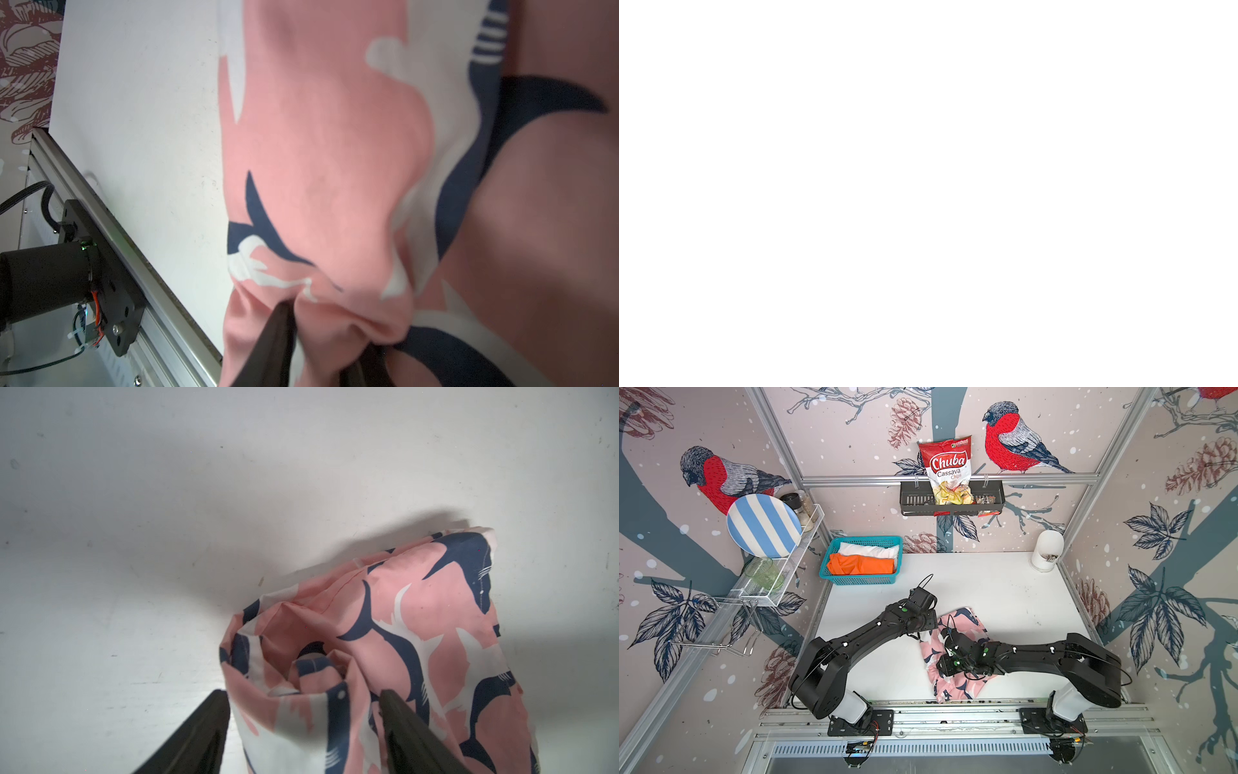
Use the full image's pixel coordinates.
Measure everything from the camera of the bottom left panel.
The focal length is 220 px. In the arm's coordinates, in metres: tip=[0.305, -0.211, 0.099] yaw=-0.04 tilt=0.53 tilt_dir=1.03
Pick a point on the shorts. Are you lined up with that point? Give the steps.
Shorts: pixel (418, 622)
Spot straight below the gripper: (278, 642)
Offset right in the image ~ 0.120 m
Offset up in the image ~ 0.013 m
Image right, in the arm's axes = (cos(yaw), sin(yaw)) = (cos(-0.04), sin(-0.04)) = (0.999, -0.040)
Image up, in the arm's axes = (-sin(yaw), cos(yaw)) = (0.040, 0.999)
Move = offset right * image right + offset up * image up = 0.120 * (0.999, -0.040) + 0.013 * (0.040, 0.999) = (0.120, 0.008) m
Target = tip + move = (0.305, -0.211) + (0.120, 0.008) = (0.425, -0.203) m
Distance to move = sqrt(0.120**2 + 0.008**2) = 0.120 m
Lined up (within 0.02 m)? 0.120 >= 0.02, so no
